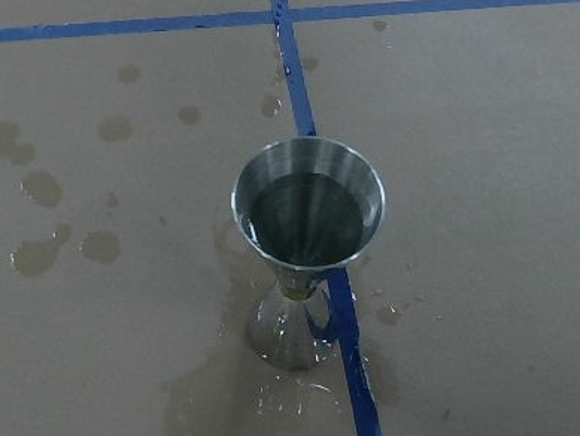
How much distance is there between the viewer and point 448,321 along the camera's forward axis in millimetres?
323

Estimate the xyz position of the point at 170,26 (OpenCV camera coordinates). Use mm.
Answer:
(-68, -110, 404)

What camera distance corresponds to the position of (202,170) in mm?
358

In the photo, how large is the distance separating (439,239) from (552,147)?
92 mm

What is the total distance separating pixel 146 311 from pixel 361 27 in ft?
0.681

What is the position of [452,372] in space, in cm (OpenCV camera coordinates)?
(7.4, 7.0, 31.1)

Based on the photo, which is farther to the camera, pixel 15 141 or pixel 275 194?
pixel 15 141

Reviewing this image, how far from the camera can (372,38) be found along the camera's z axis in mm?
406

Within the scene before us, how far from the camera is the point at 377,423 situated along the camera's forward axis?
300 mm

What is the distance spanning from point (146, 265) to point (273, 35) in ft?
0.516

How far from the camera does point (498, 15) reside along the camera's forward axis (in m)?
0.419

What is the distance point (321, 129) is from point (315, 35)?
0.067 m

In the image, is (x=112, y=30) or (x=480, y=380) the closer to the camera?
(x=480, y=380)

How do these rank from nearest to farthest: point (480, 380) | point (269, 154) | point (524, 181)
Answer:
point (269, 154)
point (480, 380)
point (524, 181)

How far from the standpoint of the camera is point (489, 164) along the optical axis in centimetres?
36.6

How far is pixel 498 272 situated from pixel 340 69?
146 millimetres

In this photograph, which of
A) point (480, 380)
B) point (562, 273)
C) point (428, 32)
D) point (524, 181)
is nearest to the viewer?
point (480, 380)

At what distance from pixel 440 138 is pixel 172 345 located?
0.177 m

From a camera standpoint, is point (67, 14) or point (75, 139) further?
point (67, 14)

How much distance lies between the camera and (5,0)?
16.04 inches

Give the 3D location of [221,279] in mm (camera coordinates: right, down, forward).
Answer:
(-32, 29, 330)

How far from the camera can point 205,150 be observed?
364 mm

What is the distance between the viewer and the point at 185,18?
406 millimetres
